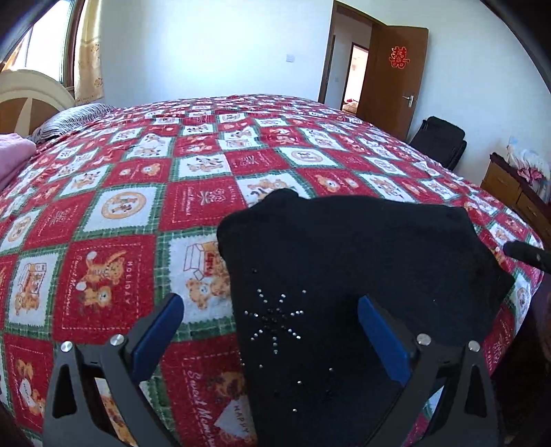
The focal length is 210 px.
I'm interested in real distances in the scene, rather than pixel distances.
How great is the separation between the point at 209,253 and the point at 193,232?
2.9 centimetres

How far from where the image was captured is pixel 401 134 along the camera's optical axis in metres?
1.944

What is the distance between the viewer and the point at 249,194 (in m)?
0.228

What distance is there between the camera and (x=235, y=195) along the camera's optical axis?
0.224 m

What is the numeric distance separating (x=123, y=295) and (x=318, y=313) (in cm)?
12.8

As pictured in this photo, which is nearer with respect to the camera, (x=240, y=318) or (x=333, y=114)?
(x=240, y=318)

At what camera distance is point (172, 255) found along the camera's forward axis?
0.149 m

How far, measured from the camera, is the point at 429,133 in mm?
1565

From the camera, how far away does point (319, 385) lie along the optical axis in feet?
0.275

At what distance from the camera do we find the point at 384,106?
205.4cm

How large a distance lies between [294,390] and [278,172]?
9.84 inches

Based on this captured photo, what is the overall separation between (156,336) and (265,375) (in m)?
0.055

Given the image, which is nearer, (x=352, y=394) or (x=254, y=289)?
(x=352, y=394)

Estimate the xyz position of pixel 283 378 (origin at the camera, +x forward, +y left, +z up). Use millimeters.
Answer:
(87, -7, -71)

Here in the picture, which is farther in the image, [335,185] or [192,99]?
[192,99]

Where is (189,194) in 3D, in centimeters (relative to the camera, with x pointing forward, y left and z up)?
(21.6, 8.7, 4.4)

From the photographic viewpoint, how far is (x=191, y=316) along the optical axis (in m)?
0.118
